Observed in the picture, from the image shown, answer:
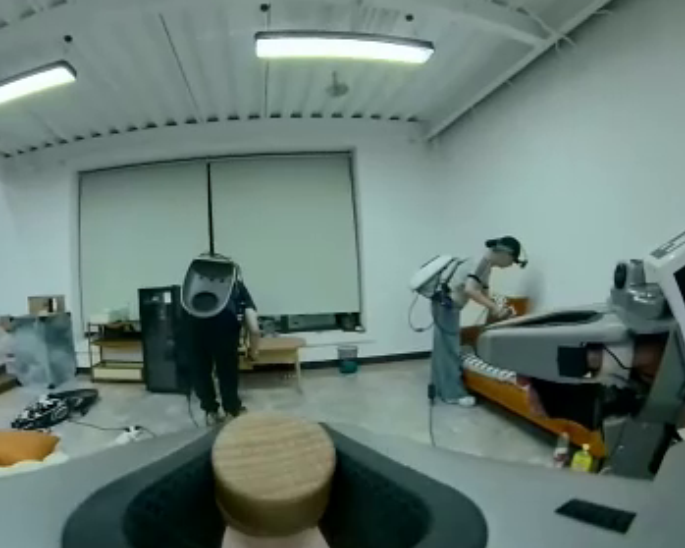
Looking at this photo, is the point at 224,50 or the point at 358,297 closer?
the point at 224,50

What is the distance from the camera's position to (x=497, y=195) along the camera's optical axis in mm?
3054

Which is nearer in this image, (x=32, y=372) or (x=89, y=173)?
(x=32, y=372)

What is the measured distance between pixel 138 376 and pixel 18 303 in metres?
2.080

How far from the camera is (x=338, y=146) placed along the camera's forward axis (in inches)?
140.12

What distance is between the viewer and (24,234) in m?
2.400

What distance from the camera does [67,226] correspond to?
260.5cm

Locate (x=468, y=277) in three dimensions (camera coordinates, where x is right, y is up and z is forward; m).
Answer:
(1.017, -0.028, 2.419)

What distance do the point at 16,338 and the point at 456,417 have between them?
4487 millimetres

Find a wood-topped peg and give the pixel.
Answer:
(273, 476)

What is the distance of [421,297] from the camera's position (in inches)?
151.35

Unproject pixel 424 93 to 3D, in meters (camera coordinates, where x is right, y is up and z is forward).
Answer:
(0.975, 1.958, 3.056)

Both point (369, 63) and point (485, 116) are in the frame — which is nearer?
point (369, 63)

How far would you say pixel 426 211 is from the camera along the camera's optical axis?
3.887 meters

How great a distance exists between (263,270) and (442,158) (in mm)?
2728

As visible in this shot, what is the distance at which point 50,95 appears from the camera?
1651mm

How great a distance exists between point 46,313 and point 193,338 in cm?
245.9

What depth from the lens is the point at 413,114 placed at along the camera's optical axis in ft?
11.650
